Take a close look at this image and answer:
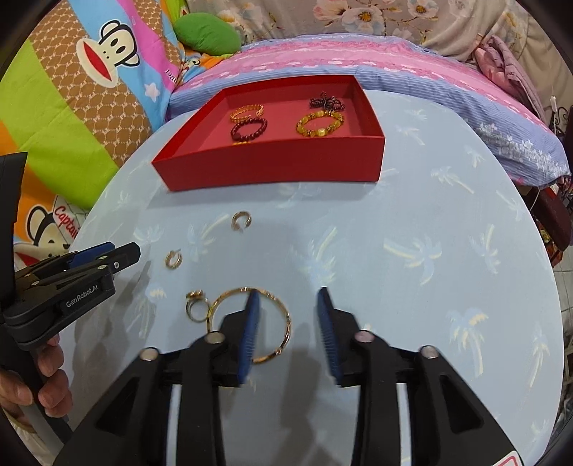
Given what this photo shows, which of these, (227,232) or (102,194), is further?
(102,194)

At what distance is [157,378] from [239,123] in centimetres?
34.4

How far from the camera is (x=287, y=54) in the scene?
535 millimetres

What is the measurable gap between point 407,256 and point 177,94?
0.642 meters

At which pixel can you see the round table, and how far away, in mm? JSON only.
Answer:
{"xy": [429, 233], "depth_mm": 160}

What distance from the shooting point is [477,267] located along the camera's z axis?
0.438 feet

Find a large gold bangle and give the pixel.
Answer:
(283,315)

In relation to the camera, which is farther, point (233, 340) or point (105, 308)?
point (105, 308)

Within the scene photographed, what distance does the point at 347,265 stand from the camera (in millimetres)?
159

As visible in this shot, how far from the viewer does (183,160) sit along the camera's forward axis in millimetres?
200

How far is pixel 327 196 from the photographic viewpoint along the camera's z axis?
19.8 cm

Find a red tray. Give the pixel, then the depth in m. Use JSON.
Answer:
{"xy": [271, 168], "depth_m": 0.202}

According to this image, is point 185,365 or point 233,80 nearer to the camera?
point 185,365

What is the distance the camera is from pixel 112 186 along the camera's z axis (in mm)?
304

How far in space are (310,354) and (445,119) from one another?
402 millimetres

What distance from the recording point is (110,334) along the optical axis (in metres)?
0.151

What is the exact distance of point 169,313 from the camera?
0.520 feet

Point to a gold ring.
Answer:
(195, 308)

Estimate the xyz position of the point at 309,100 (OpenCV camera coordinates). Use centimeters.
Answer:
(3.9, -24.9, 33.6)

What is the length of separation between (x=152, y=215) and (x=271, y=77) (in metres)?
0.398

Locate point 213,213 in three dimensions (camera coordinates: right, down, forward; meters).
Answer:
(-0.073, -0.027, 0.211)
